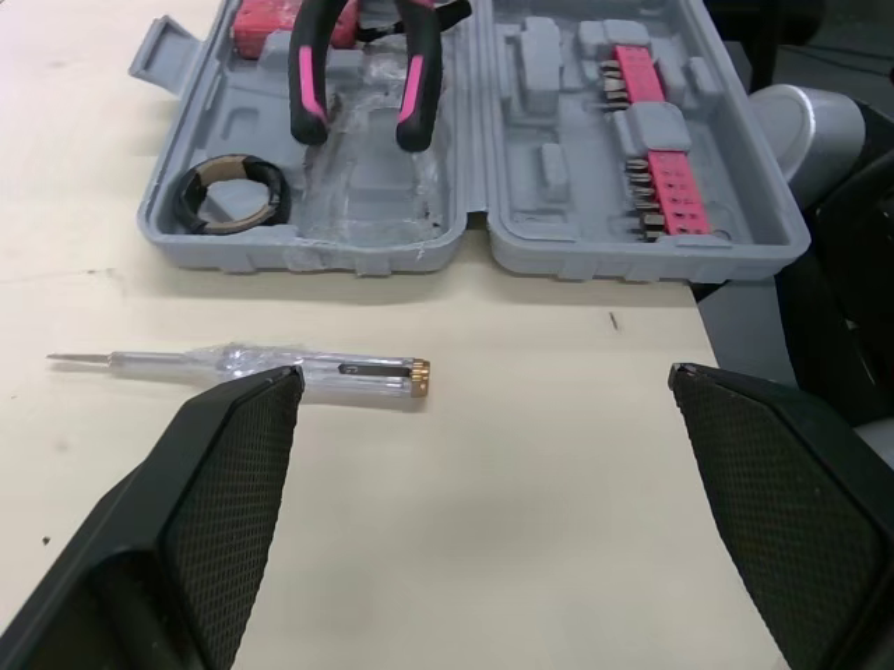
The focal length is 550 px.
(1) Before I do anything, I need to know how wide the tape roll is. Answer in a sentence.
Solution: For the tape roll, the width is 4.4cm.
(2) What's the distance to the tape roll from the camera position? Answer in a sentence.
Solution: Measured from the camera, the tape roll is 21.9cm away.
